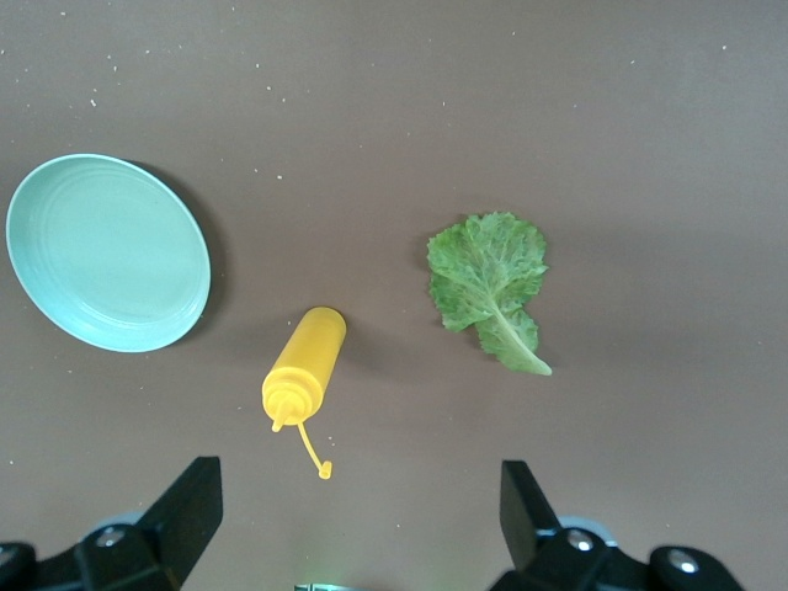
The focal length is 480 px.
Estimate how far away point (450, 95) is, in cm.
41.3
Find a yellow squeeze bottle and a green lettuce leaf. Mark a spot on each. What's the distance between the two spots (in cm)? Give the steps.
Yellow squeeze bottle: at (297, 382), depth ≈ 35.8 cm
Green lettuce leaf: at (488, 267), depth ≈ 44.7 cm
Difference across the image ≈ 18.4 cm
Depth difference = 44.7 − 35.8 = 8.9 cm
Straight-line distance = √(difference across the image² + depth difference²) = √(18.4² + 8.9²) = 20.4 cm
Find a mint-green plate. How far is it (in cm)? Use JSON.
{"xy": [107, 251], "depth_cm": 47.7}
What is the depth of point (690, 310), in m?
0.47
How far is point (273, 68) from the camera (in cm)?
41.2
